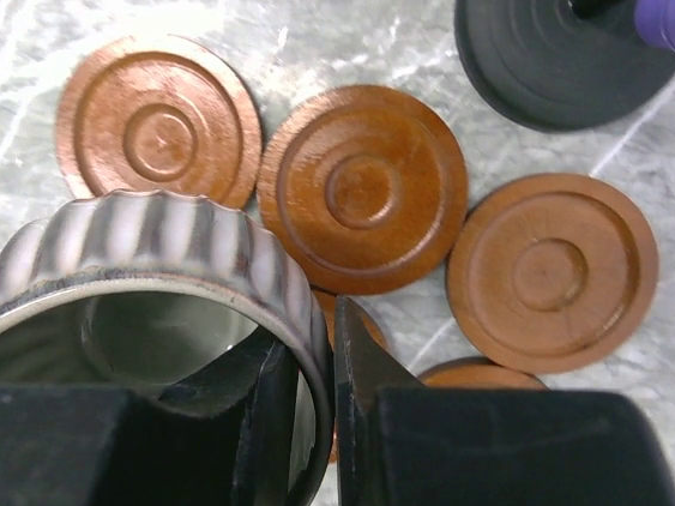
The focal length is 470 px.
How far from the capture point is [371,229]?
0.252m

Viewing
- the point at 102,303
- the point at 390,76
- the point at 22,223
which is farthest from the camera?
the point at 22,223

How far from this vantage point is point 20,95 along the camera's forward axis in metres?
0.253

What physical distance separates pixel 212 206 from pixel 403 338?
178 millimetres

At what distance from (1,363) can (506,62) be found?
9.05 inches

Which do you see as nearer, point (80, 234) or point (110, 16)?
point (80, 234)

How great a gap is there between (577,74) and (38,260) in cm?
23.3

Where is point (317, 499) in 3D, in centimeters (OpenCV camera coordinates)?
(-1.3, 15.4, 29.5)

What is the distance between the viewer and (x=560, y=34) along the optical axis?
218 millimetres

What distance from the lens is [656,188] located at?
0.813 ft

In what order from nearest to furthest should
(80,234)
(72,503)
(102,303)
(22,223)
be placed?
1. (72,503)
2. (80,234)
3. (102,303)
4. (22,223)

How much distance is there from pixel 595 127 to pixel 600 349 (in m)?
0.118

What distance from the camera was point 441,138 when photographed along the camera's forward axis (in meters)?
0.238

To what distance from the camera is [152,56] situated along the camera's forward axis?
0.237 m

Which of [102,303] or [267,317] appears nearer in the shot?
[267,317]

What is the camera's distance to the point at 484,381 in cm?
26.3

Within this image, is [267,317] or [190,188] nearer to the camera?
[267,317]

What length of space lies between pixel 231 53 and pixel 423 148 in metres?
0.112

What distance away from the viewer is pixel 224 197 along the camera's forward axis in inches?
9.80

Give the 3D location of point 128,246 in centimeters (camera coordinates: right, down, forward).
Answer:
(-4.3, -0.1, 9.6)

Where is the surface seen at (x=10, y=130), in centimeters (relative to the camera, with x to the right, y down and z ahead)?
(-18.2, -6.8, 25.7)

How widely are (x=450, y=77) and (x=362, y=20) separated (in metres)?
0.053

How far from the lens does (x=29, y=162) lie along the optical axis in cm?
26.0
